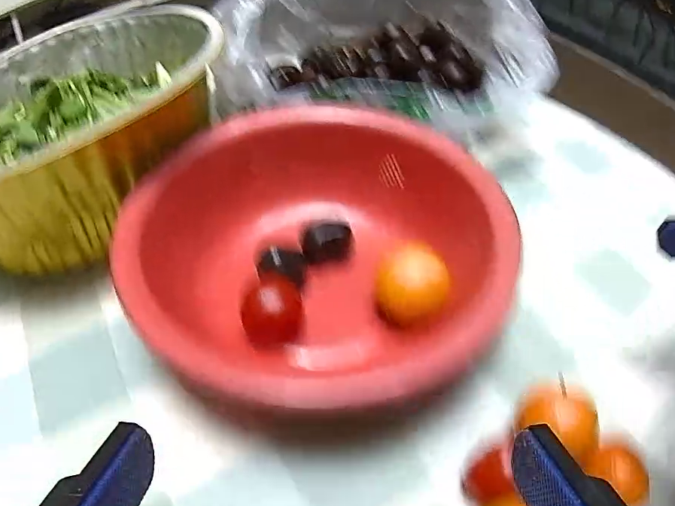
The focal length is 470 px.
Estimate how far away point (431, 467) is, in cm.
19.7
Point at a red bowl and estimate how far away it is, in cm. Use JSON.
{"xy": [242, 189], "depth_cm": 27.5}
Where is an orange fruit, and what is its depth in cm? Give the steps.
Location: (414, 277)
Edges: (377, 307), (444, 262)
Size in pixels = √((444 - 377)² + (307 - 262)²) = 81 px
True size ≈ 4.0 cm
Distance from the camera = focal length · true size / size in pixels = 470 · 4.0 / 81 = 23.2 cm
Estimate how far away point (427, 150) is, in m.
0.255
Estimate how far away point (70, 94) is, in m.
0.286
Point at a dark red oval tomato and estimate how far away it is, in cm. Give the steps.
Location: (272, 308)
Edges: (271, 275), (271, 345)
Size in pixels = 345 - 275 = 70 px
True size ≈ 3.4 cm
Distance from the camera = focal length · true size / size in pixels = 470 · 3.4 / 70 = 22.8 cm
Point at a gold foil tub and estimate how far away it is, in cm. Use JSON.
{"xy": [42, 212], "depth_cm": 21.6}
